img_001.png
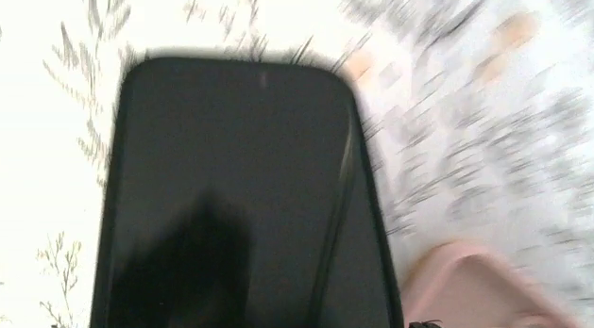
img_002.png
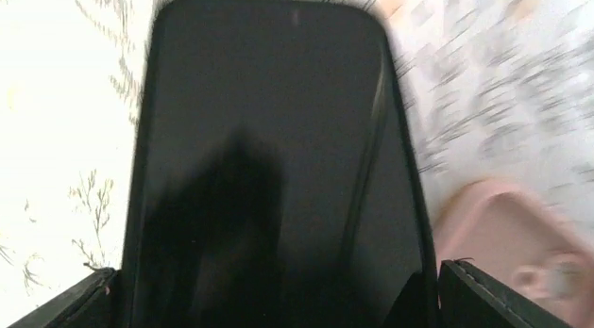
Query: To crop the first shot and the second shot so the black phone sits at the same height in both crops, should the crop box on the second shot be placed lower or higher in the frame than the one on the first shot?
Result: higher
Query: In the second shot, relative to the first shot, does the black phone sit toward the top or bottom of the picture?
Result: top
